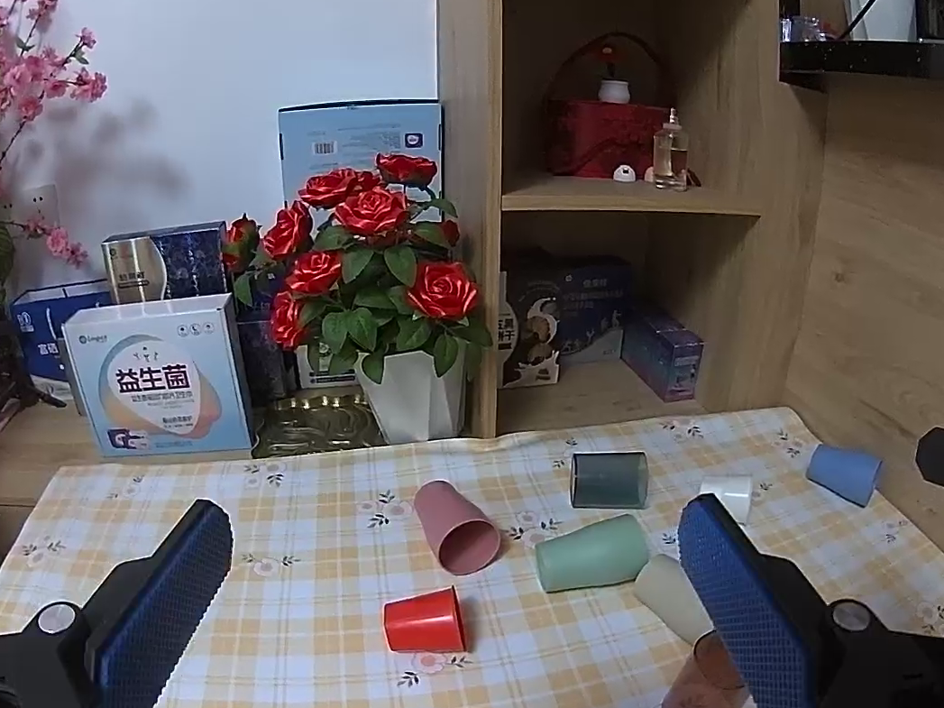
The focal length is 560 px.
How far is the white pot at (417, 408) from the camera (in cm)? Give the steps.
Physical size ~ 13.4 cm
Opposite edges: (368, 401), (463, 392)
Size in the image = sqrt((463 - 368)**2 + (401 - 392)**2) = 95 px
Distance = focal length * physical size / size in the image = 560 * 13.4 / 95 = 79.0 cm
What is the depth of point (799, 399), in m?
0.817
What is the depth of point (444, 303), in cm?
62.0
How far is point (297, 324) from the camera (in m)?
0.660
